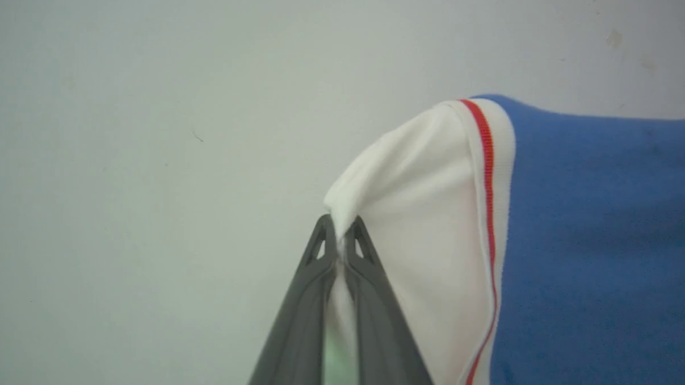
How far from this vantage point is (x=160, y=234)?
232mm

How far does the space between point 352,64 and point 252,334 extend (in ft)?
0.826

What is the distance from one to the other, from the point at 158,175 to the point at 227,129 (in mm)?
68

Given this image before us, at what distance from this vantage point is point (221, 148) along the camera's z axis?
227 mm

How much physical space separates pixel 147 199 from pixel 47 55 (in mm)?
133

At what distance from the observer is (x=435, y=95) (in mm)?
232

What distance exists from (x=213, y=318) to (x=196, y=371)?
0.060 m

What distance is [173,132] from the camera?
22.3 centimetres

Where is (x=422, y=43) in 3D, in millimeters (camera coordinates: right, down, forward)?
(65, -122, 227)

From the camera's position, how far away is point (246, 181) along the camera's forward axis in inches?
9.11

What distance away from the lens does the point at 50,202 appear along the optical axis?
0.221m

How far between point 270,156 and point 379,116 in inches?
3.79

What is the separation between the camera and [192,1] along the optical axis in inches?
8.34

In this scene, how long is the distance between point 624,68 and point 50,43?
1.587 ft

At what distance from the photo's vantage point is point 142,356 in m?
0.246

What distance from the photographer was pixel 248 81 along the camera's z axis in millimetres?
222

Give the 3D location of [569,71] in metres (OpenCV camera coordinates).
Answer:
(0.201, -0.108, 0.237)

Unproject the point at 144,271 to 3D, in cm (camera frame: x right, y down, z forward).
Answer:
(-16.9, 6.8, 23.5)
